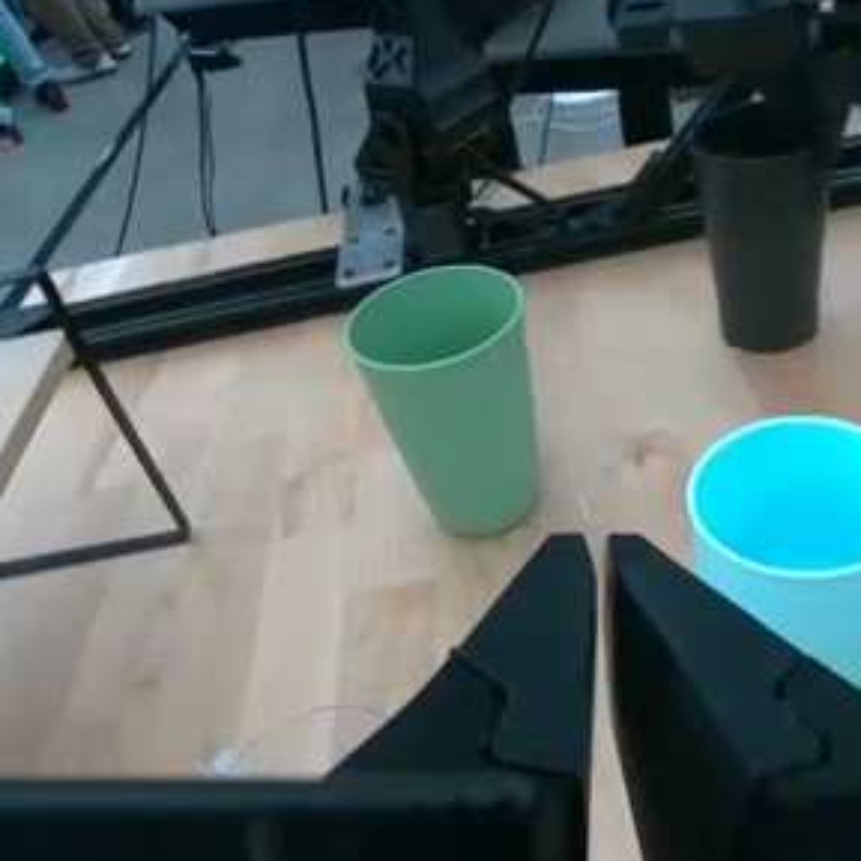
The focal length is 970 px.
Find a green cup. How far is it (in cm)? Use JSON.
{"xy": [446, 423], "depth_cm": 44.6}
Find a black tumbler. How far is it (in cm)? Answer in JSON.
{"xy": [763, 165], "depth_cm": 49.3}
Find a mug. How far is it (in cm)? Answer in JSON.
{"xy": [805, 482], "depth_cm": 40.0}
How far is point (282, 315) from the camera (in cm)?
72.2
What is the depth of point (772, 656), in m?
0.075
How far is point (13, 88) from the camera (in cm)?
421.5
